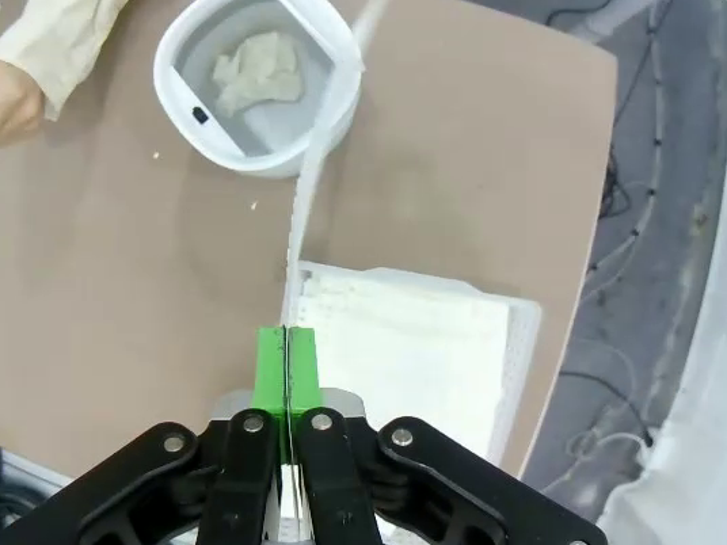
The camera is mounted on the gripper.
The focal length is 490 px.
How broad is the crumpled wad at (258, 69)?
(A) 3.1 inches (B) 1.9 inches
A
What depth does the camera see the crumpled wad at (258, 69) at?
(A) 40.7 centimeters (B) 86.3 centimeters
A
